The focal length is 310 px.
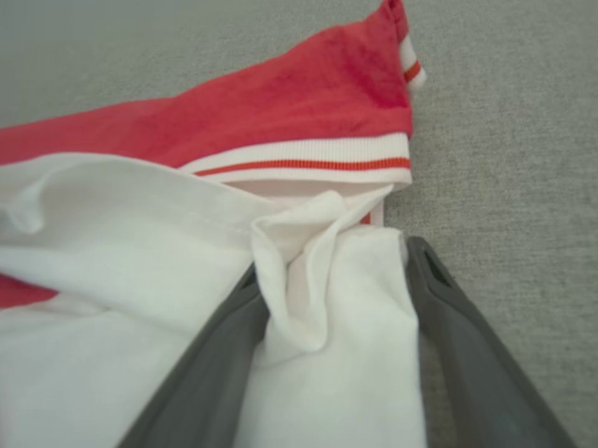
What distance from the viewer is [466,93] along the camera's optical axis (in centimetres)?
11.9

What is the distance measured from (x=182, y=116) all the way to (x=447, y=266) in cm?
11.1

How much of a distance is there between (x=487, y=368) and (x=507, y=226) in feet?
0.154

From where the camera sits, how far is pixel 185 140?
4.80 inches

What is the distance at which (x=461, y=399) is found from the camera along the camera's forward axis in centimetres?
6.1

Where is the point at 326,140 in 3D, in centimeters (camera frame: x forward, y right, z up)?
(9.9, 0.9, 2.7)

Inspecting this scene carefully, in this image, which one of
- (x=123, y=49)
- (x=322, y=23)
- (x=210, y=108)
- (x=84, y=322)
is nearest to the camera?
(x=84, y=322)

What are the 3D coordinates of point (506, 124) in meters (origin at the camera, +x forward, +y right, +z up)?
(0.106, 0.077, 0.037)

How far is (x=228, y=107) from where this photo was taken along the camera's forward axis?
0.119m

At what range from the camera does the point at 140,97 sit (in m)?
0.182

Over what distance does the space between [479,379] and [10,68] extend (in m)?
0.416

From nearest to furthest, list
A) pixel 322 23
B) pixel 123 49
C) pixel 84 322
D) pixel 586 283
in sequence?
pixel 586 283 < pixel 84 322 < pixel 322 23 < pixel 123 49

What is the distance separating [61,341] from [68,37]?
33.1cm

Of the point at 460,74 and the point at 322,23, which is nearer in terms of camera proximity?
the point at 460,74

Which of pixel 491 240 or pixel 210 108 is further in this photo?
pixel 210 108

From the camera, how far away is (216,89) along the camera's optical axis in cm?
12.3

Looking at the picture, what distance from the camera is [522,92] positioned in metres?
0.112

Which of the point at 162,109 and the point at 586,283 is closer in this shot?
the point at 586,283

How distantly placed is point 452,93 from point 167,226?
0.120 m

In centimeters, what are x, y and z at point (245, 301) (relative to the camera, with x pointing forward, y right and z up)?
(7.9, -1.3, -2.0)

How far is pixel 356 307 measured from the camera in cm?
7.6

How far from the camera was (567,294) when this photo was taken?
7.3cm

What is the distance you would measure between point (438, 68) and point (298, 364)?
0.135 m
